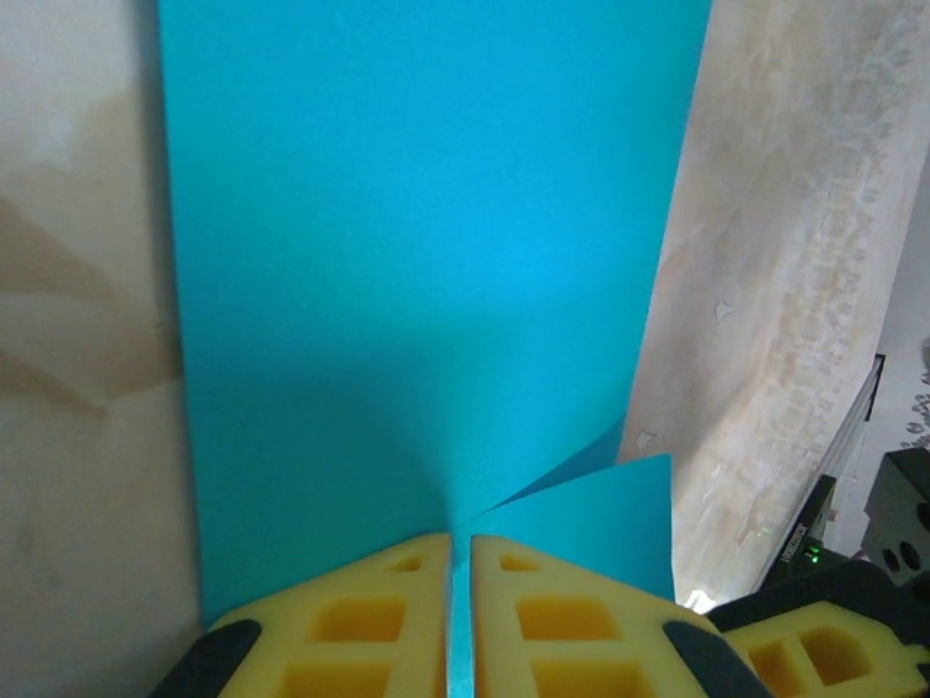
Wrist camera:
[request] Which way in the onboard image, up or down, gets the tool pointing at the paper @ (422, 262)?
[reply] The gripper, to aim squarely at the paper @ (422, 262), must move in the image up.
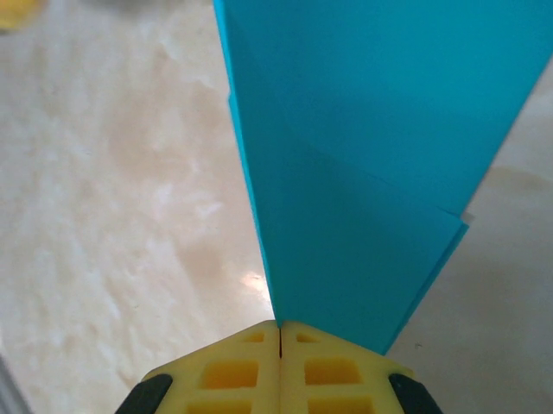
[request] Which way in the onboard image, up or down, gets the tool pointing at the paper @ (371, 164)?
[reply] The gripper, to aim squarely at the paper @ (371, 164), must move in the image up.
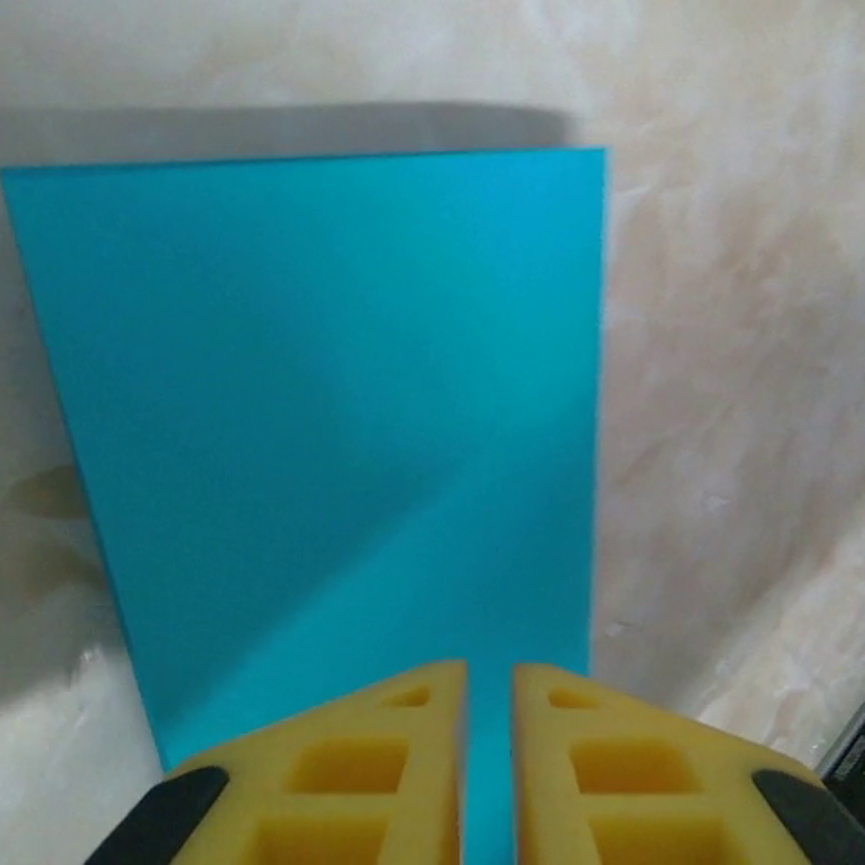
[request] Which way in the onboard image, up or down, gets the tool pointing at the sheet @ (316, 415)?
[reply] The gripper, to aim squarely at the sheet @ (316, 415), must move in the image up.
